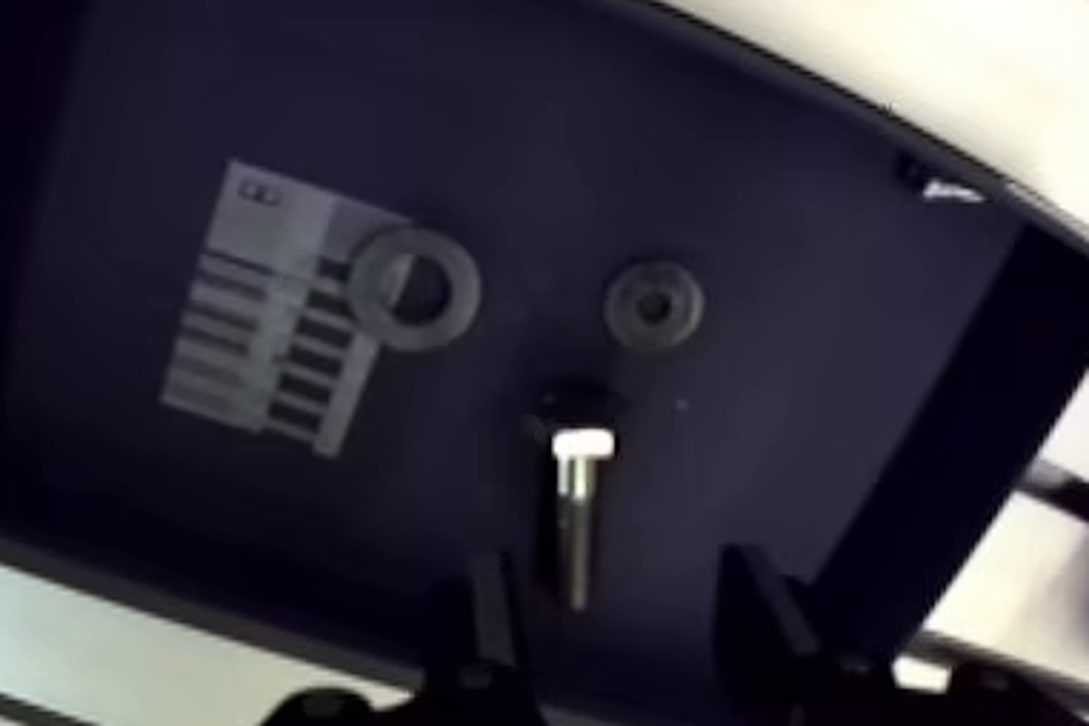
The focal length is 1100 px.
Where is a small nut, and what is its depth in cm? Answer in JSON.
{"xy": [661, 307], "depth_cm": 19.5}
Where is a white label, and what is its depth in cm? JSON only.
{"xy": [270, 338], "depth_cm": 19.9}
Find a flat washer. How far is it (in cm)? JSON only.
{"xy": [415, 281], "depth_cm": 19.2}
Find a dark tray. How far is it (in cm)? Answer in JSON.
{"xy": [50, 247], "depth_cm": 19.0}
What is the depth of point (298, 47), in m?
0.171
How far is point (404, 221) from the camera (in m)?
0.187
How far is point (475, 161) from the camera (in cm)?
18.2
